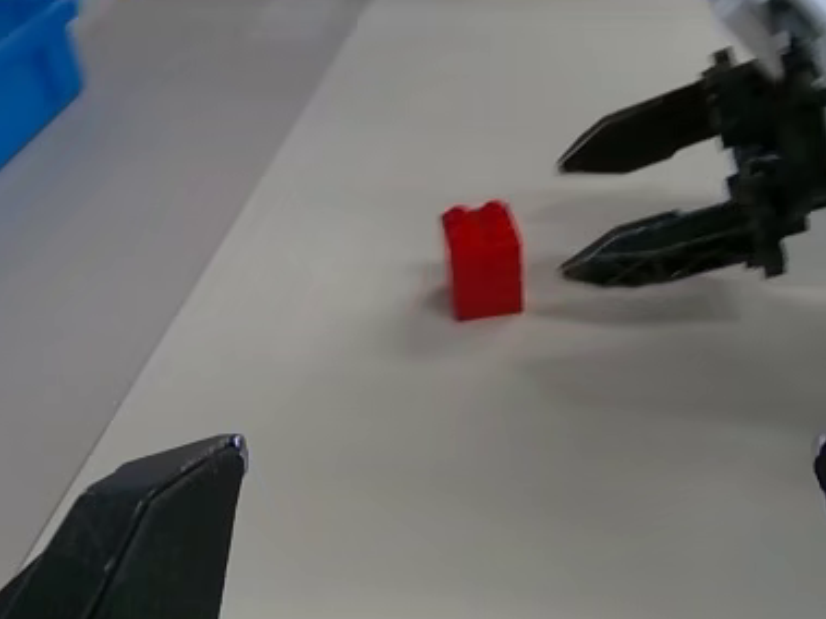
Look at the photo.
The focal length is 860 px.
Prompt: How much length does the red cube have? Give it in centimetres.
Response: 4.7 centimetres, roughly.

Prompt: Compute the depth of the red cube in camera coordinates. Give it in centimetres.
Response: The depth is 34.7 centimetres.

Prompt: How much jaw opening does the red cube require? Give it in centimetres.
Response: roughly 3.0 centimetres

